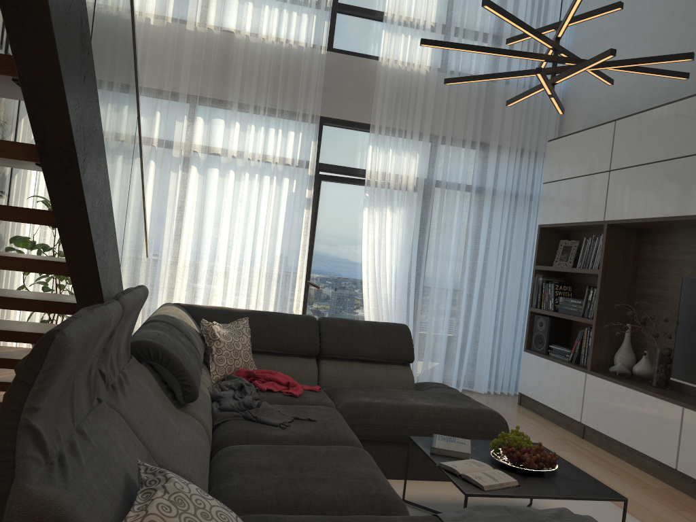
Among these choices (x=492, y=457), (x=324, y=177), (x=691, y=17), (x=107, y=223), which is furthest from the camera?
(x=324, y=177)

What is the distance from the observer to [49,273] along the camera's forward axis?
85.7 inches

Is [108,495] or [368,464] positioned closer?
[108,495]

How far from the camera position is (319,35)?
5474 mm

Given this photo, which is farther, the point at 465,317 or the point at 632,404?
the point at 465,317

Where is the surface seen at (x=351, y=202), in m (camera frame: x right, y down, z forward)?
(0.03, -0.58, 6.03)

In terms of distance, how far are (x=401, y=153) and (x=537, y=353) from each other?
2.21m

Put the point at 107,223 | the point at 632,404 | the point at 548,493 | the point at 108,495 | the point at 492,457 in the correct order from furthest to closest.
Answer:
the point at 632,404 → the point at 492,457 → the point at 548,493 → the point at 107,223 → the point at 108,495

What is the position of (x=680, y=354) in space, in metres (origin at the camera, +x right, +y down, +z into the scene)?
(2.21, 0.62, 4.02)

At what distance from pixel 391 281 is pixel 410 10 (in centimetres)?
255

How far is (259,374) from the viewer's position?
340cm

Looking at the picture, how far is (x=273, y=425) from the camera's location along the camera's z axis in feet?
8.65

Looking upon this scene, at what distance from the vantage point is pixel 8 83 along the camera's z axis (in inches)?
60.1

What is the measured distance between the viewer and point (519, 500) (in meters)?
3.17

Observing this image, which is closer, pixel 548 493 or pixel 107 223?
pixel 107 223

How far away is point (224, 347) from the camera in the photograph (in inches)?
138

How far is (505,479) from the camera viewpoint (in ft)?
7.97

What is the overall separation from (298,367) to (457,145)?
2.98m

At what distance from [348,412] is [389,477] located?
16.9 inches

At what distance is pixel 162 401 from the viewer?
2.22m

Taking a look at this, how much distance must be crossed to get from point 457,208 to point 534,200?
0.82 m

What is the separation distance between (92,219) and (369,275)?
3.78 meters

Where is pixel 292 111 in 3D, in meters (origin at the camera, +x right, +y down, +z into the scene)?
(-0.51, -1.38, 5.58)
